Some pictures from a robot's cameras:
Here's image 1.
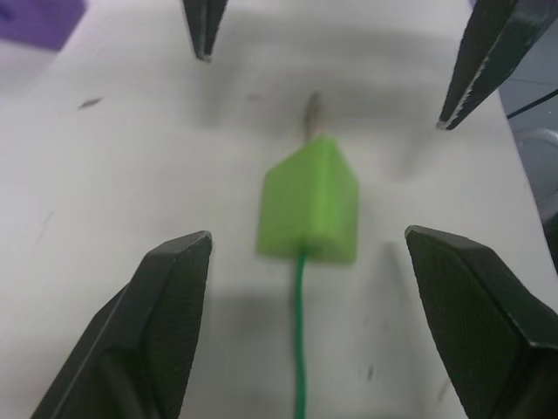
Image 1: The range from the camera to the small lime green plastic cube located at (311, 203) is 9.5 cm.
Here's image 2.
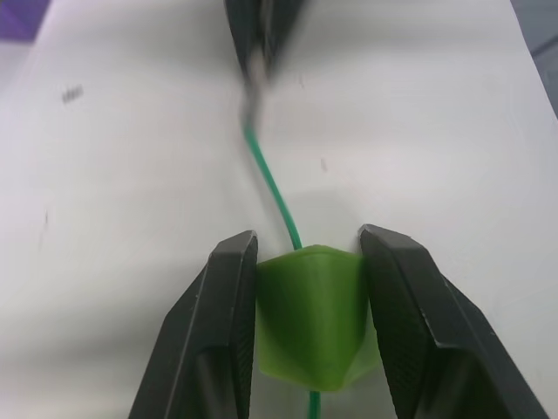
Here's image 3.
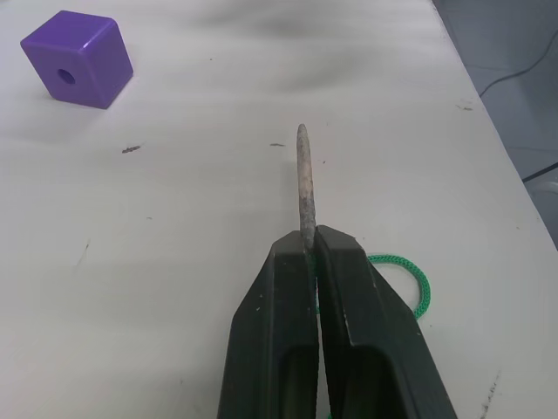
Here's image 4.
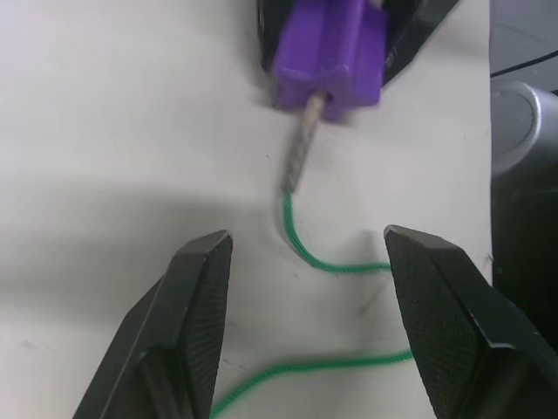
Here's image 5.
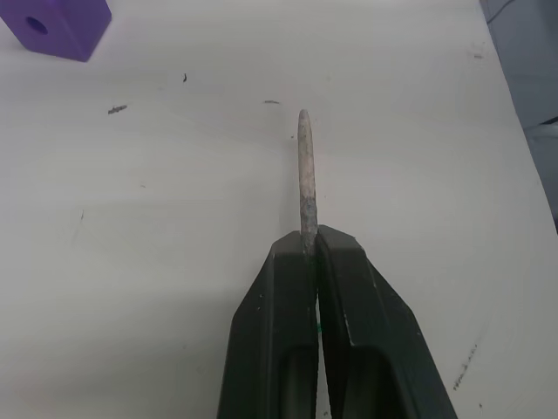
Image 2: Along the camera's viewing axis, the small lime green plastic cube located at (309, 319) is 7.7 cm out.
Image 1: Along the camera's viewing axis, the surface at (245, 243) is 11.2 cm out.
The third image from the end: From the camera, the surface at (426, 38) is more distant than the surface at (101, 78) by 5.6 cm.
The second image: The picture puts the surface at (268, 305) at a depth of 8.7 cm.
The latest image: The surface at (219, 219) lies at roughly 12.0 cm from the camera.
